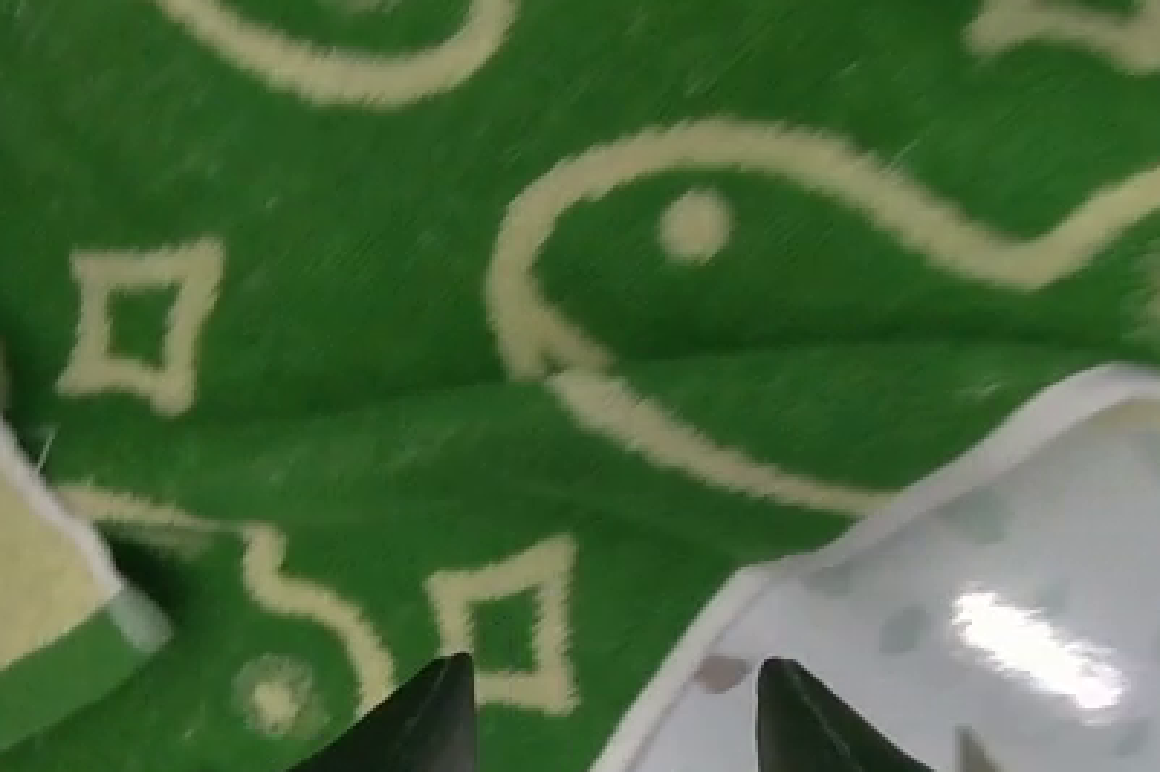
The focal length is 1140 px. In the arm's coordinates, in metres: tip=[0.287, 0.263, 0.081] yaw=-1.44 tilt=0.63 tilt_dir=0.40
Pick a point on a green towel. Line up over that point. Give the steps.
Green towel: pixel (475, 241)
Spot straight below the gripper: (684, 552)
Gap right in the image ~ -0.037 m
Gap up in the image ~ 0.055 m
Image right, in the arm's axes = (cos(yaw), sin(yaw)) = (cos(-1.44), sin(-1.44)) = (0.130, -0.991)
Image up, in the arm's axes = (-sin(yaw), cos(yaw)) = (0.991, 0.130)
Move = gap right * image right + gap up * image up = -0.037 * (0.130, -0.991) + 0.055 * (0.991, 0.130) = (0.050, 0.044) m
New position = tip + move = (0.287, 0.263) + (0.050, 0.044) = (0.337, 0.307) m
Distance to move = sqrt(0.050**2 + 0.044**2) = 0.067 m
Lined up to begin with (within 0.02 m)? 0.067 >= 0.02, so no
